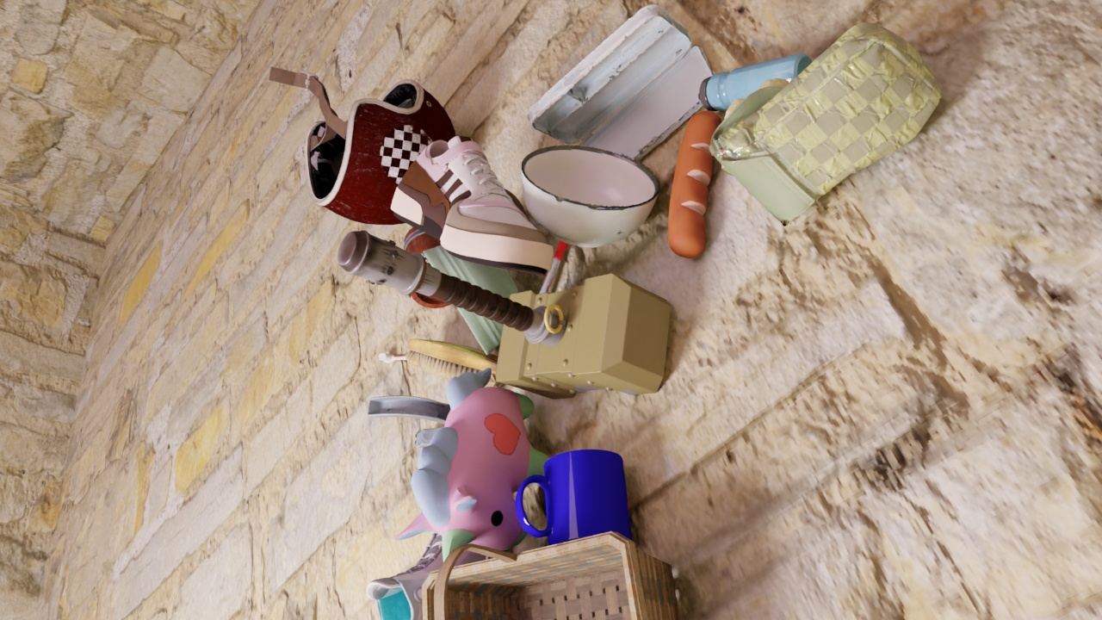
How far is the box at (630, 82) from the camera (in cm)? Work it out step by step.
Edges: (555, 139), (683, 27)
Physical span parallel to the image plane ~ 19.7 cm
Span in pixels = sqrt((683 - 555)**2 + (139 - 27)**2) = 170 px
Focal length ~ 790 px
Distance from the camera = focal length * physical span / span in pixels = 790 * 19.7 / 170 = 91.5 cm
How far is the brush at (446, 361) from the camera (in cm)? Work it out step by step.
Edges: (408, 353), (497, 369)
Physical span parallel to the image plane ~ 11.7 cm
Span in pixels = sqrt((497 - 408)**2 + (369 - 353)**2) = 90 px
Distance from the camera = focal length * physical span / span in pixels = 790 * 11.7 / 90 = 102.7 cm
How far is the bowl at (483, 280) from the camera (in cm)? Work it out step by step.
Edges: (434, 247), (497, 349)
Physical span parallel to the image plane ~ 14.7 cm
Span in pixels = sqrt((497 - 434)**2 + (349 - 247)**2) = 120 px
Distance from the camera = focal length * physical span / span in pixels = 790 * 14.7 / 120 = 96.8 cm
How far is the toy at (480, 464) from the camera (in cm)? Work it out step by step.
Edges: (497, 387), (445, 559)
Physical span parallel to the image plane ~ 19.1 cm
Span in pixels = sqrt((497 - 445)**2 + (559 - 387)**2) = 180 px
Distance from the camera = focal length * physical span / span in pixels = 790 * 19.1 / 180 = 83.8 cm
